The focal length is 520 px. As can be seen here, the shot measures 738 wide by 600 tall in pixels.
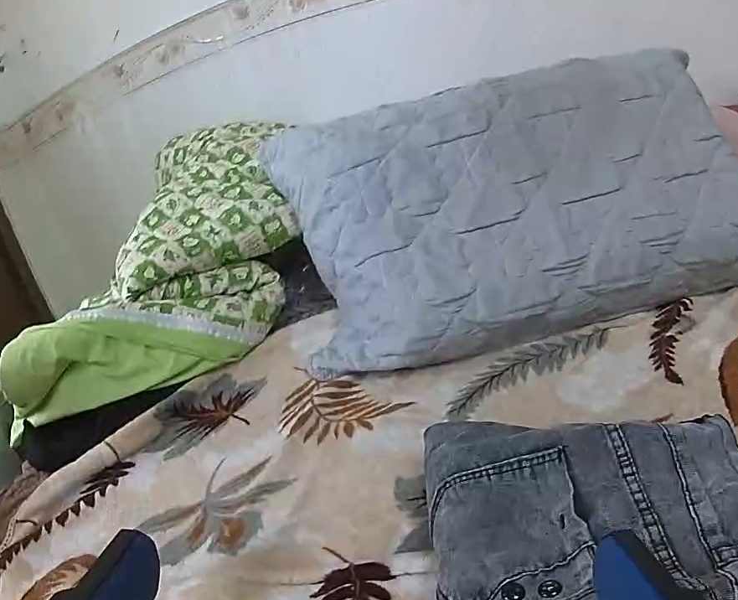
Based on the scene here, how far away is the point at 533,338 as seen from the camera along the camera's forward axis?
22.74 inches

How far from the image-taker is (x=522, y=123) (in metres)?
0.623

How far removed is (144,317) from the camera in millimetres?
625

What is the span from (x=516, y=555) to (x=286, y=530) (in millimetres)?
205

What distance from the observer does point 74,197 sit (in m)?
1.061

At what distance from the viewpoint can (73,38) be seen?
0.913 m

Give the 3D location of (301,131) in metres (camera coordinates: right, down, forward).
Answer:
(-0.095, -0.245, 0.714)

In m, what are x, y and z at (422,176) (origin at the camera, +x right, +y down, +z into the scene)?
(0.066, -0.156, 0.632)

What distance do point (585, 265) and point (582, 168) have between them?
134 mm

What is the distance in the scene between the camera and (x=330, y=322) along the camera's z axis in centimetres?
70.3

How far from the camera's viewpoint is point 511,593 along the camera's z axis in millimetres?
257

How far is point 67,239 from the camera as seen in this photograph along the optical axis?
1101 millimetres

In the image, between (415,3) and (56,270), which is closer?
(415,3)

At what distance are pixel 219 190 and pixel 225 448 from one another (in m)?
0.405

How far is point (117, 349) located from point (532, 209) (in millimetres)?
549

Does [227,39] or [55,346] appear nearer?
[55,346]
